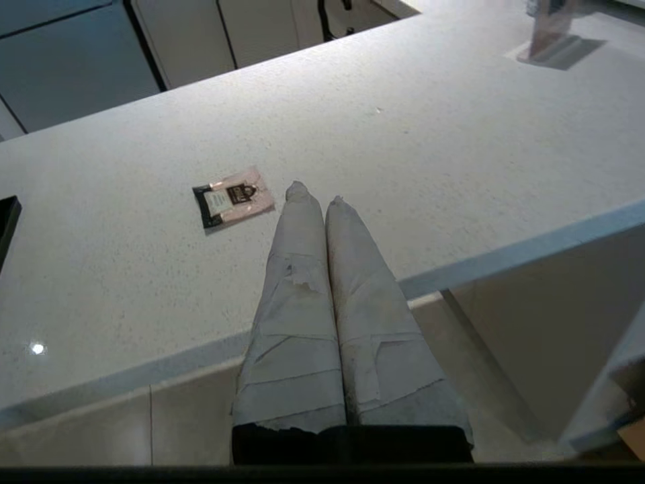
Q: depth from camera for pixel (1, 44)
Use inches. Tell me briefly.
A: In camera coordinates, pixel (1, 44) has a depth of 62.9 inches.
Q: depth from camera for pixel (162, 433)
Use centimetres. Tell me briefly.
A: The distance from the camera to pixel (162, 433) is 124.6 centimetres.
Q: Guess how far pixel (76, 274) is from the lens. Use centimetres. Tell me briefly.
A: Measured from the camera, pixel (76, 274) is 49.1 centimetres away.
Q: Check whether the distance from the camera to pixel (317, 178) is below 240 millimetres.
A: no
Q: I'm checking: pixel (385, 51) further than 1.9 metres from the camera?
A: no
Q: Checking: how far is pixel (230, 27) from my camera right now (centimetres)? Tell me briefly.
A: Looking through the camera, pixel (230, 27) is about 188.6 centimetres away.
